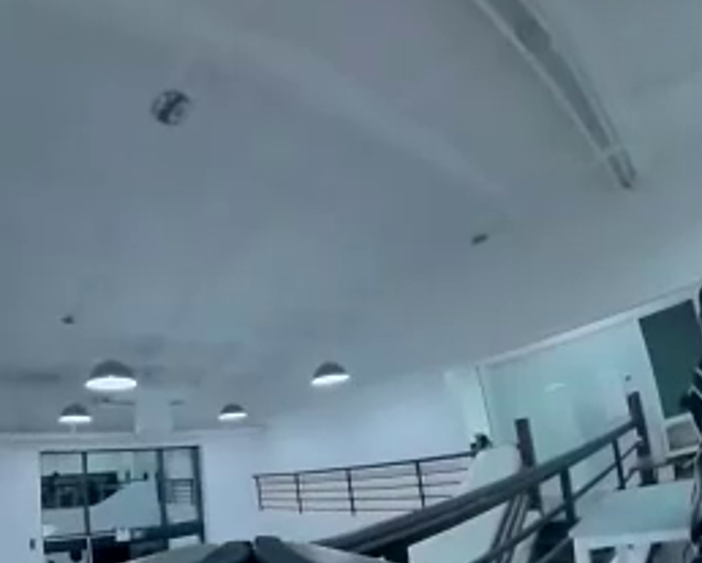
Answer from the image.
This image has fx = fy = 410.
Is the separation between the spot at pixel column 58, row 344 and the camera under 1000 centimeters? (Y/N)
Y
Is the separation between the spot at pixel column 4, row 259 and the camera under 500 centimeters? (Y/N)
Y
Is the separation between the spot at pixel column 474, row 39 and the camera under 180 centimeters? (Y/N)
N
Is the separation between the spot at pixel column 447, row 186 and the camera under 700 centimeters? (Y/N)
Y
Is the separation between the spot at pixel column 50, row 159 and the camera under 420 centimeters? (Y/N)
Y
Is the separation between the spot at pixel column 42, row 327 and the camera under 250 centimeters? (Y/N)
N
